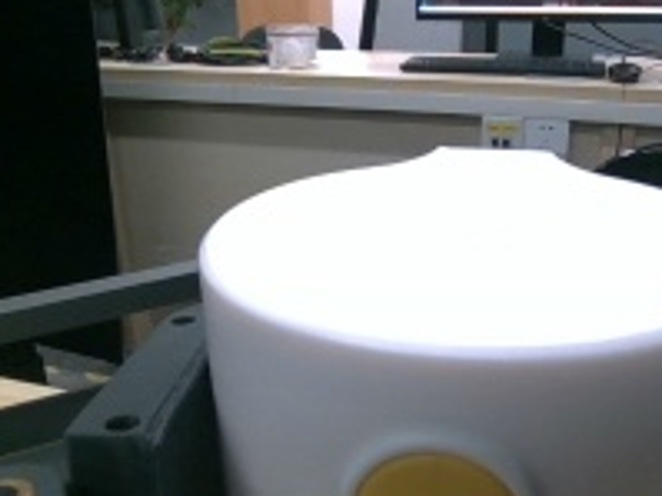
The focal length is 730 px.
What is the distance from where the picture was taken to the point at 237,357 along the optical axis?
0.070 metres

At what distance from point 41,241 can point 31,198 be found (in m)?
0.089

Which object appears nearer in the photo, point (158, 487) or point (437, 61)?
point (158, 487)

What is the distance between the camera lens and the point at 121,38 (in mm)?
2024

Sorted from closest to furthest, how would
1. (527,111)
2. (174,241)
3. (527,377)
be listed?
(527,377)
(527,111)
(174,241)

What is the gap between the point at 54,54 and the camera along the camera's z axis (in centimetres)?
140.7

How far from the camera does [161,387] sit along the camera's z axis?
80 mm

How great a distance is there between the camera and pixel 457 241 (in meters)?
0.074

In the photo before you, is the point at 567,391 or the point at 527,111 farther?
the point at 527,111

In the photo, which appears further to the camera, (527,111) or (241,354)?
(527,111)

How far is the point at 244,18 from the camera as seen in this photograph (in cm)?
394.5

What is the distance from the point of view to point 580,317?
59 millimetres

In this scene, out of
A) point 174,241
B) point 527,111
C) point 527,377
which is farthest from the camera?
point 174,241

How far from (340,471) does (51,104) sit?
149.4 cm

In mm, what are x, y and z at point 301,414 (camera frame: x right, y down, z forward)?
(-3, 15, 64)

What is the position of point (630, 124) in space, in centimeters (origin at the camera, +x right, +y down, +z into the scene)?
(55.7, -22.9, 132.2)

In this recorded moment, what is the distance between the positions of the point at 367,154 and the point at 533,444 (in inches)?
59.91

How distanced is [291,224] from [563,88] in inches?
55.44

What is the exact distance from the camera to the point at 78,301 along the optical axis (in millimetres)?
291

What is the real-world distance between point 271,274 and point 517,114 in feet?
4.605

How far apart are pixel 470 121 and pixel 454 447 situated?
56.87 inches

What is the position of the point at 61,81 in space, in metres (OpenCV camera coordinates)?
(-0.497, -0.306, 1.420)

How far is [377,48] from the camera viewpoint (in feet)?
7.421
